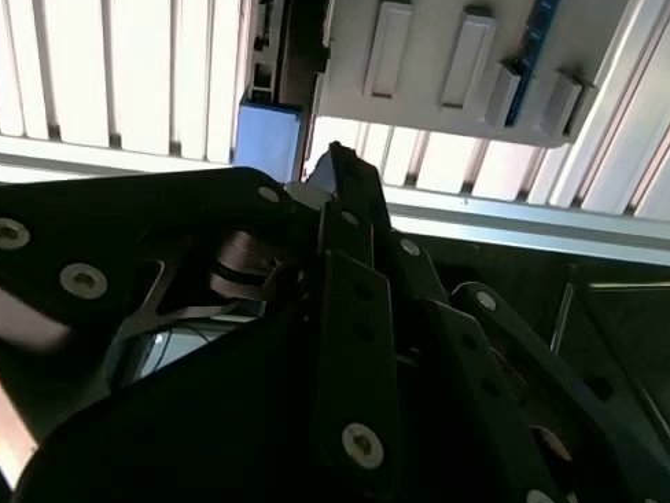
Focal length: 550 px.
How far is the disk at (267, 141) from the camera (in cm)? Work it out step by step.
Actual span ≈ 2.1 cm
Opposite edges: (238, 137), (301, 146)
Span in pixels = √((301 − 238)² + (146 − 137)²) = 64 px
Distance = focal length × actual span / span in pixels = 550 × 2.1 / 64 = 18.0 cm
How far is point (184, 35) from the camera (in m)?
0.32
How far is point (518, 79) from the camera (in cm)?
29.9
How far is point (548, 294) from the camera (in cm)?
146.2
